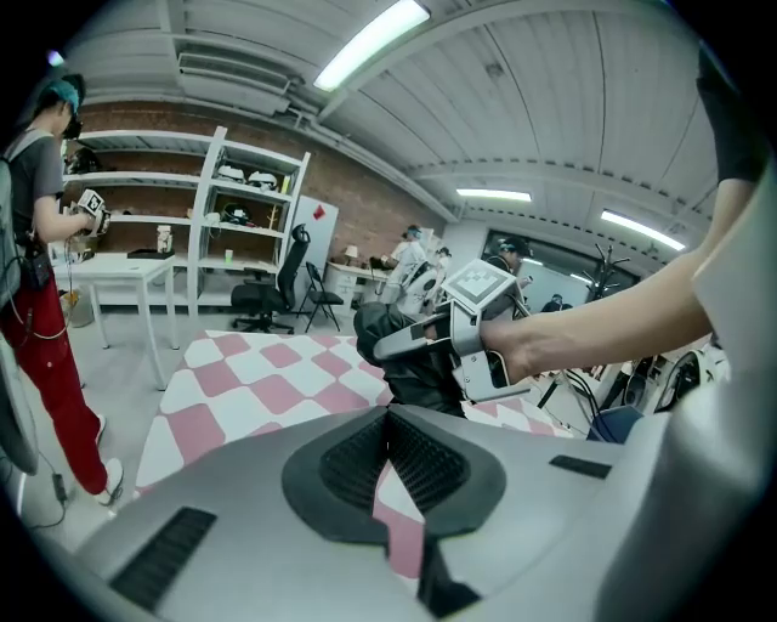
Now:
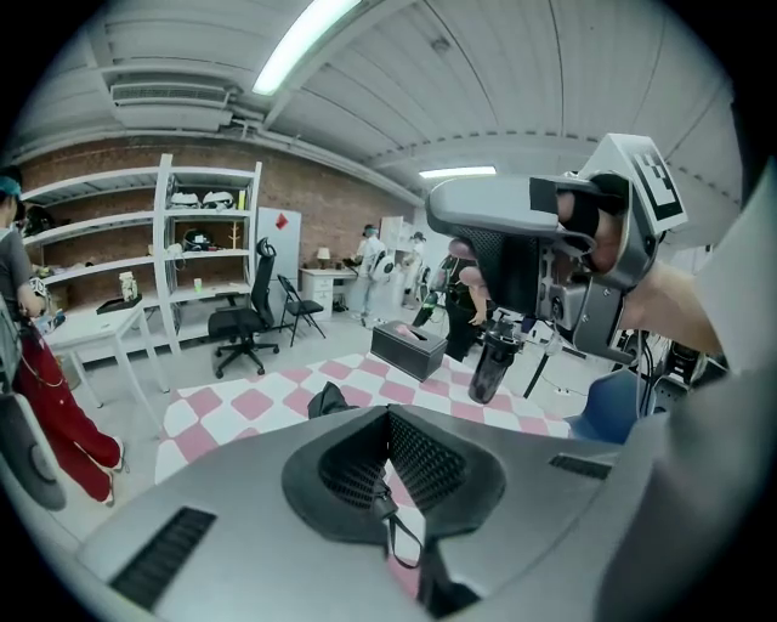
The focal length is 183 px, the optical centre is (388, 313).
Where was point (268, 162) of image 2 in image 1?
[315, 155]
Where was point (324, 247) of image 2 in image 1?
[354, 245]
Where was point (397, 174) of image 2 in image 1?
[435, 187]
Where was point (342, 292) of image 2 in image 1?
[363, 291]
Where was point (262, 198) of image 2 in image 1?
[304, 188]
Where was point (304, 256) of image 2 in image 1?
[333, 250]
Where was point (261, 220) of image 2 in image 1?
[300, 208]
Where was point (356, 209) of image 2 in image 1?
[390, 215]
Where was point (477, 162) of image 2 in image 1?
[514, 187]
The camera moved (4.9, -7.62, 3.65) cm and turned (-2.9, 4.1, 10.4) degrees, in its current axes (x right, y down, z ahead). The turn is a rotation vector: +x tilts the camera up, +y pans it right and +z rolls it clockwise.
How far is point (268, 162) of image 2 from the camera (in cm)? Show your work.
Match in image 1: (315, 155)
Lens distortion: too large to triangulate
Depth by eye: about 192.4 cm
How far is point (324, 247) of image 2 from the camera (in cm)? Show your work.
Match in image 1: (354, 245)
Lens distortion: small
Without the rotation = (354, 245) rotated by (2.9, -4.1, -10.4) degrees = (326, 242)
Shift in y = 242 - 247 = -5 px, too small to triangulate
Depth by eye: about 307.9 cm
